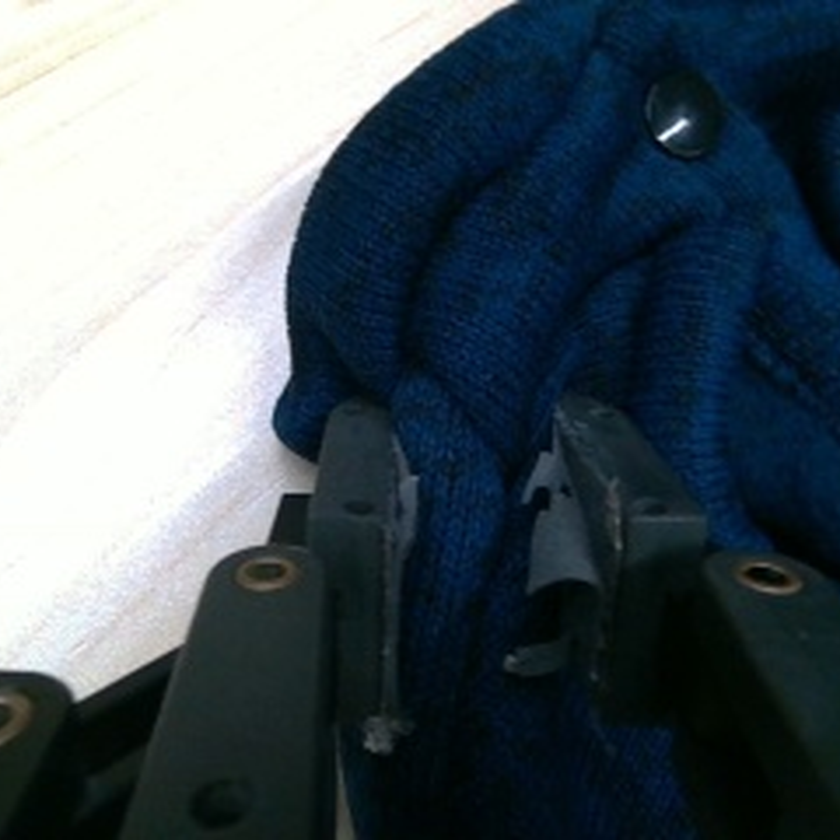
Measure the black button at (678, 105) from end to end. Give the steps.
True size ≈ 1.2 cm
Opposite edges: (665, 77), (702, 152)
Size in the image = sqrt((702 - 665)^2 + (152 - 77)^2) = 84 px
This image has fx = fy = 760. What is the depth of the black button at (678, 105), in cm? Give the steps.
Distance = focal length * true size / size in the image = 760 * 1.2 / 84 = 10.9 cm
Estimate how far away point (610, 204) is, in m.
0.098
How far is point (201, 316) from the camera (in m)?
0.120
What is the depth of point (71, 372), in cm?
11.6
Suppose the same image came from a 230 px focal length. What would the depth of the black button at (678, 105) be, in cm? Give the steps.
Distance = focal length * true size / size in the image = 230 * 1.2 / 84 = 3.3 cm
